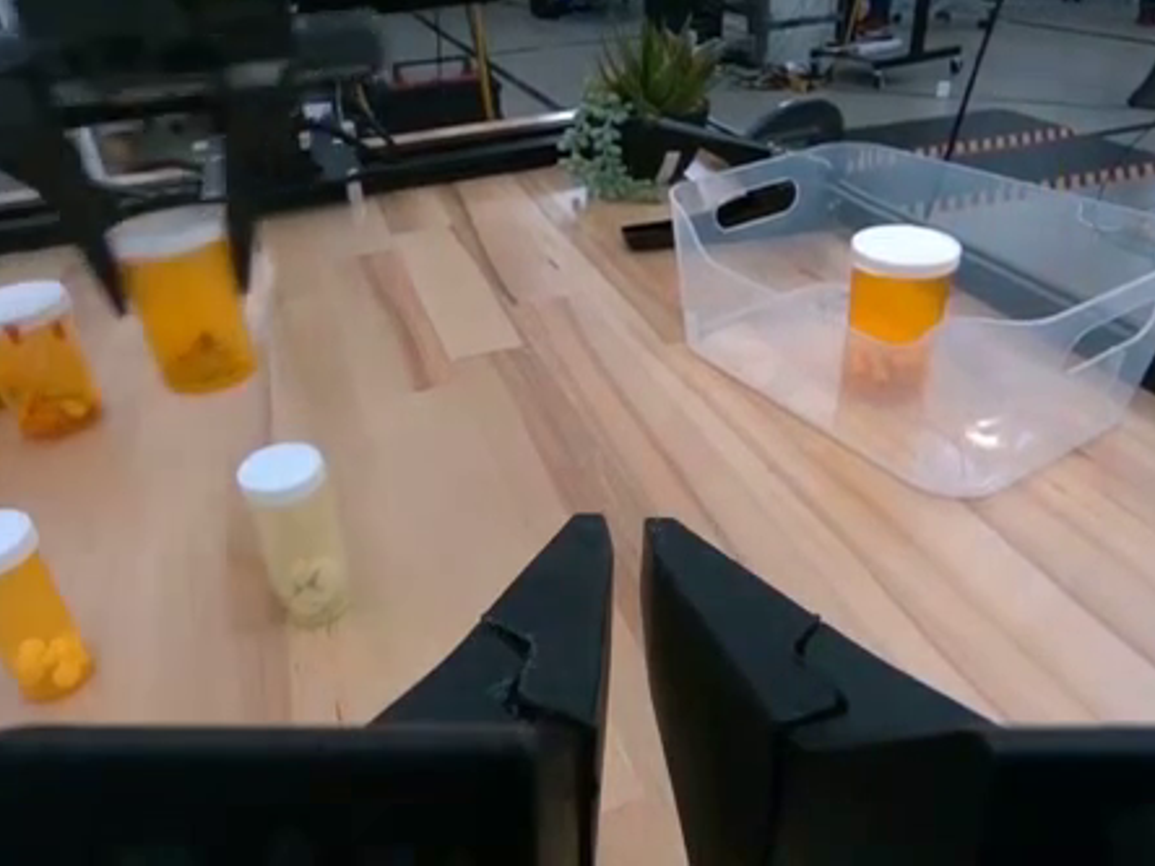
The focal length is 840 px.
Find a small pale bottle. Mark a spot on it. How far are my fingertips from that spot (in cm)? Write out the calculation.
Where the fingertips would meet: pixel (634, 545), depth: about 10.9 cm
Small pale bottle: pixel (284, 472), depth: about 27.4 cm
Ahead = object depth - fingertip depth = 27.4 - 10.9 = 16.5 cm
Right of the fingertips: about -9.8 cm
Down from the fingertips: about 0.4 cm
Distance = sqrt(ahead^2 + right^2 + down^2) = sqrt(16.5^2 + (-9.8)^2 + 0.4^2) = 19.2 cm
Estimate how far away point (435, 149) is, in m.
0.759
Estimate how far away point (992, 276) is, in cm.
45.0
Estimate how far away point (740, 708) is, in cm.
7.1
